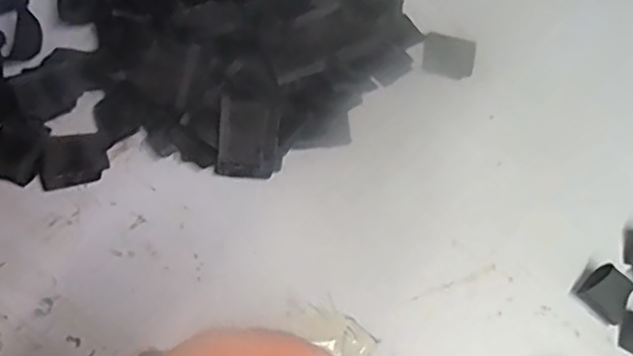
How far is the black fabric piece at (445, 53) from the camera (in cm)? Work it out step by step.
Edges: (423, 51), (474, 62)
True span ~ 5.2 cm
Span in pixels = sqrt((474 - 423)**2 + (62 - 51)**2) = 52 px
Focal length ~ 630 px
Depth = focal length * true span / span in pixels = 630 * 5.2 / 52 = 63.0 cm
